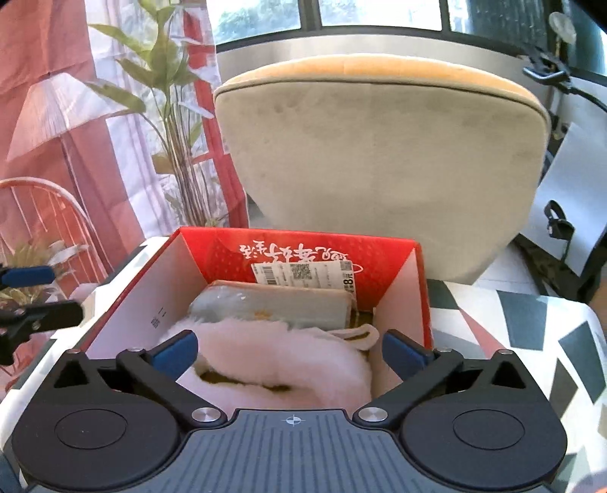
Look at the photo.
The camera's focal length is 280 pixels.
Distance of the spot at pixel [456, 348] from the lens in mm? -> 313 millimeters.
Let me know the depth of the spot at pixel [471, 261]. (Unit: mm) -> 384 millimeters.
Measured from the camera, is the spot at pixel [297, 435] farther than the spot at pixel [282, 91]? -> Nope.
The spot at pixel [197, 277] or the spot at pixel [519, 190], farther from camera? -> The spot at pixel [197, 277].
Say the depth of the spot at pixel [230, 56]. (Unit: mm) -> 1261 millimeters.
